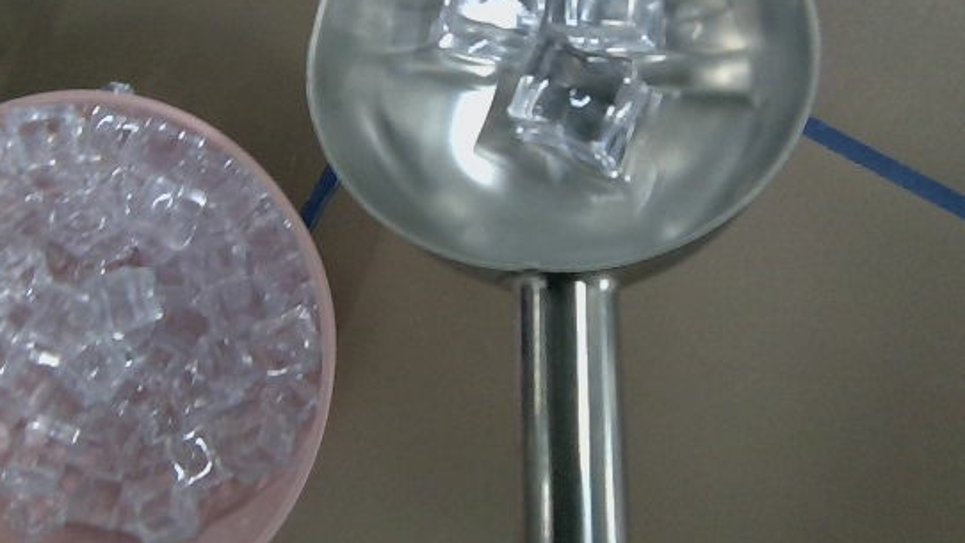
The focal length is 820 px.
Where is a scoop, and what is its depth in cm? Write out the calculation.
Location: (417, 143)
Opposite edges: (308, 61), (747, 202)
Size in pixels = √((747 − 308)² + (202 − 61)²) = 461 px
True size ≈ 8.9 cm
Distance = focal length × true size / size in pixels = 820 × 8.9 / 461 = 15.8 cm
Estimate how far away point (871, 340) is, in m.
0.377
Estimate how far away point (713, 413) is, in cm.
37.9
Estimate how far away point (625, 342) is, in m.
0.384
